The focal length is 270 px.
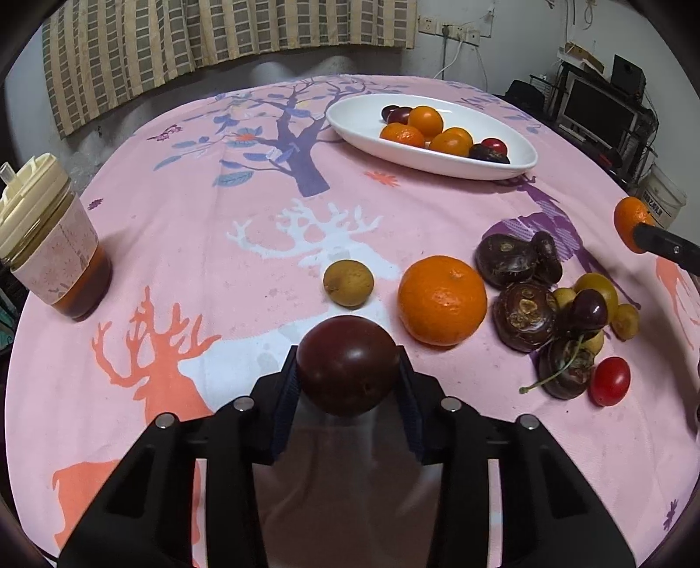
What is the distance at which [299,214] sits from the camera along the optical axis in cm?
19.1

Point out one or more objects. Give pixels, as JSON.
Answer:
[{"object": "monitor", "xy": [599, 113]}]

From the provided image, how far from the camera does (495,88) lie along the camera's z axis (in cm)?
93.7

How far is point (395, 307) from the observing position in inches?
5.71

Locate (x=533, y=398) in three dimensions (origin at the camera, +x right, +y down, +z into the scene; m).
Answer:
(0.099, 0.059, 0.109)

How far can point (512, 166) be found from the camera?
186mm

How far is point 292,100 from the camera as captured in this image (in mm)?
375

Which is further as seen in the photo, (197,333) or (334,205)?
(334,205)

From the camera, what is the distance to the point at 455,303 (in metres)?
0.110

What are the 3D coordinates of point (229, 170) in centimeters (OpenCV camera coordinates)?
(-11.8, -11.9, 23.6)

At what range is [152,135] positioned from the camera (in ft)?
1.093

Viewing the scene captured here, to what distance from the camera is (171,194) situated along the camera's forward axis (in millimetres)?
213

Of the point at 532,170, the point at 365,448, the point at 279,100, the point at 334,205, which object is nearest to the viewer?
the point at 365,448

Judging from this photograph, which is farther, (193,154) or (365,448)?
(193,154)

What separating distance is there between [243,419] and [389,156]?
22.0 cm

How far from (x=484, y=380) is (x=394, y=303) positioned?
65mm

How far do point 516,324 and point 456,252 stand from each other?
0.066 meters

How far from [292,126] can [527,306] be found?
331 millimetres
